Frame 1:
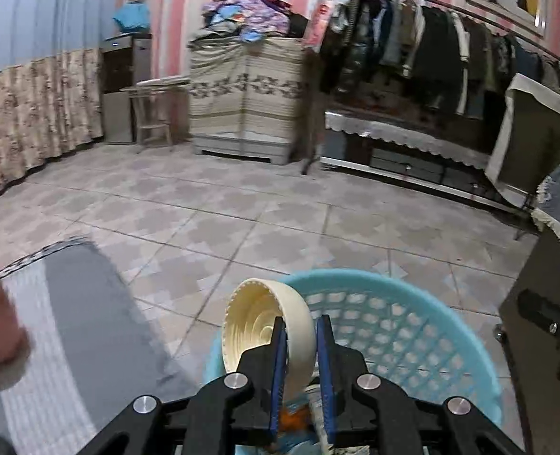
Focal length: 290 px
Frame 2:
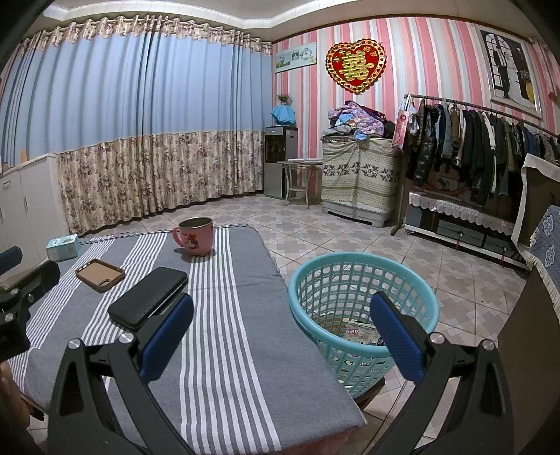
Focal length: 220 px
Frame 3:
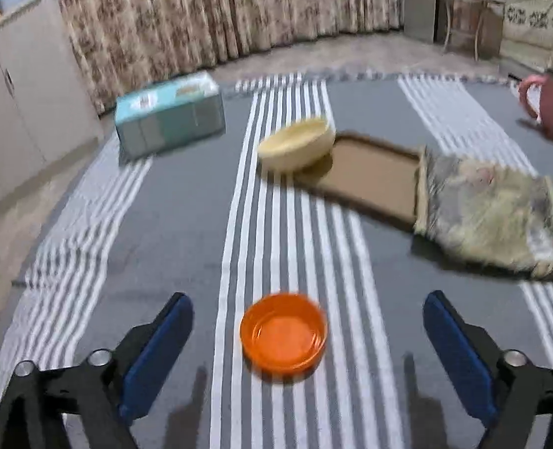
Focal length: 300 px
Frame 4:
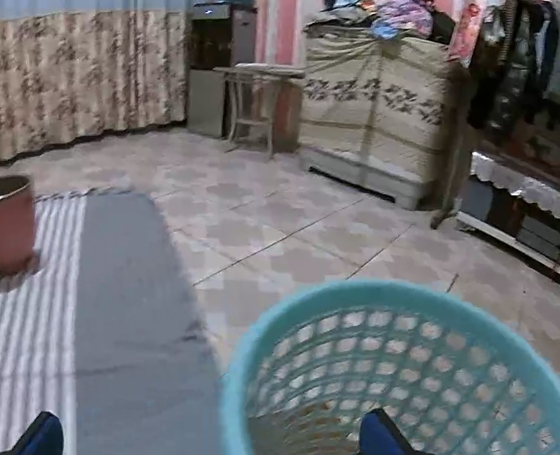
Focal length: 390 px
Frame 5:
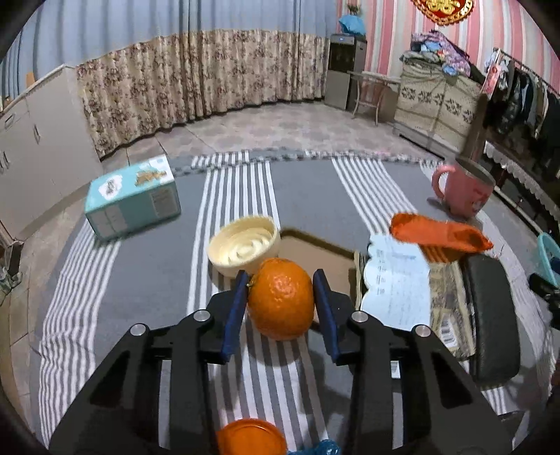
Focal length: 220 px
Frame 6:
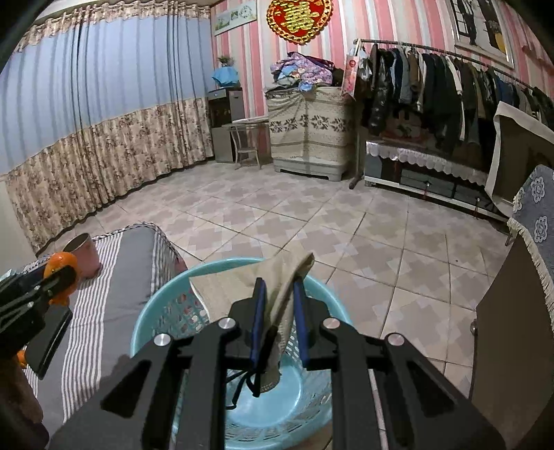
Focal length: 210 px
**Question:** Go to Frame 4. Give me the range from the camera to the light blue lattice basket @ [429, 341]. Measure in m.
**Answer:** 0.30 m

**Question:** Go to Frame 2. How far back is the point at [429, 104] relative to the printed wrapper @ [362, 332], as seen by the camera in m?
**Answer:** 1.03 m

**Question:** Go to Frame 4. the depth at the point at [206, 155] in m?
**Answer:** 2.35 m

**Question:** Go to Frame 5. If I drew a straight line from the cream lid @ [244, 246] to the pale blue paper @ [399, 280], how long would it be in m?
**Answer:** 0.12 m

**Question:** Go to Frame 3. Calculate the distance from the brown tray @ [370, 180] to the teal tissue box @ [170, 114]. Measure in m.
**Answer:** 0.19 m

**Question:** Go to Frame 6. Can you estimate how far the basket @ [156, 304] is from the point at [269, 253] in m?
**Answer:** 0.89 m

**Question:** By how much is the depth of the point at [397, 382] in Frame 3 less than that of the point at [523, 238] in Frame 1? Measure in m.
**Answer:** 1.39 m

